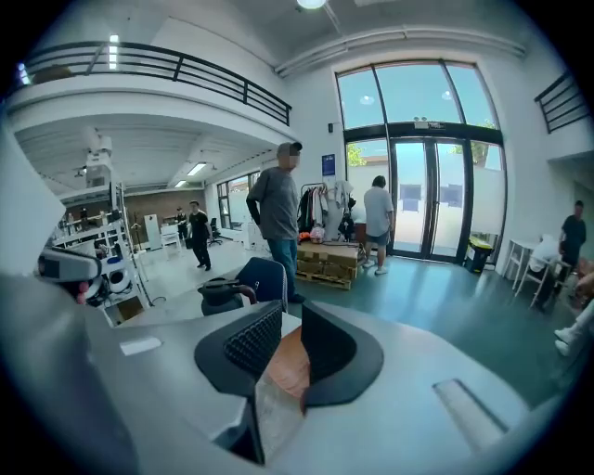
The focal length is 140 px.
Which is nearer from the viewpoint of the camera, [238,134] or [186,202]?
[238,134]

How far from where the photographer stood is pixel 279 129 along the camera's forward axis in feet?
7.78

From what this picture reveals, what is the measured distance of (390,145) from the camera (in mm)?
2161

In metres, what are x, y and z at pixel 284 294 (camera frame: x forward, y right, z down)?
(0.714, -0.052, 0.328)

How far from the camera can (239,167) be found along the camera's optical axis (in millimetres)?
4309

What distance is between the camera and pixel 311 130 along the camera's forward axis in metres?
2.75

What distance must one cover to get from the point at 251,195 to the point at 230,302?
1010mm

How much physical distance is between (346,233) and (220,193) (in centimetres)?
547.3

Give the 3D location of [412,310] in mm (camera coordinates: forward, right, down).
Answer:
(1228, 1376, 900)

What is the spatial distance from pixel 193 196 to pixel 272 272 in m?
6.67

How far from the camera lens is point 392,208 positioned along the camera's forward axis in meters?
1.77

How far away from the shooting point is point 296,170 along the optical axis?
10.477 feet

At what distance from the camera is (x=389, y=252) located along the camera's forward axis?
2649 millimetres

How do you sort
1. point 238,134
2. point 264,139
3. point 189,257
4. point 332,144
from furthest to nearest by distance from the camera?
1. point 189,257
2. point 332,144
3. point 264,139
4. point 238,134

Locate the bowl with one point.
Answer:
(284, 366)

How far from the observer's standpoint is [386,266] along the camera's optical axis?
2.26 meters

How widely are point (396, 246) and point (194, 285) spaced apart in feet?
13.38

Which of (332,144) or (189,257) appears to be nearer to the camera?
(332,144)
